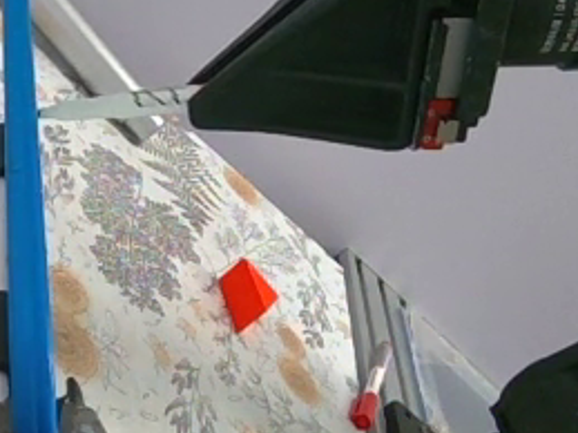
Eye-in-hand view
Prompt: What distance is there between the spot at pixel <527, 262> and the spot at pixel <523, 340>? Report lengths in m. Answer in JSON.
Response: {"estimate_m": 0.087}

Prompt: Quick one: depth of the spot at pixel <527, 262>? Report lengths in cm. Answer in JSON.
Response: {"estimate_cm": 94.0}

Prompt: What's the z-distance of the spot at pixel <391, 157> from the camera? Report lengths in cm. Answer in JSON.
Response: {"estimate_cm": 87.4}

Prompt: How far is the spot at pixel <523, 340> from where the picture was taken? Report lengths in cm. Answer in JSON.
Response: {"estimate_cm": 98.2}

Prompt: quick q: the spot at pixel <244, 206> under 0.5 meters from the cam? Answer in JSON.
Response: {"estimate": false}

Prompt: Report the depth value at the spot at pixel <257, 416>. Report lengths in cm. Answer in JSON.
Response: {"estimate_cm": 56.3}

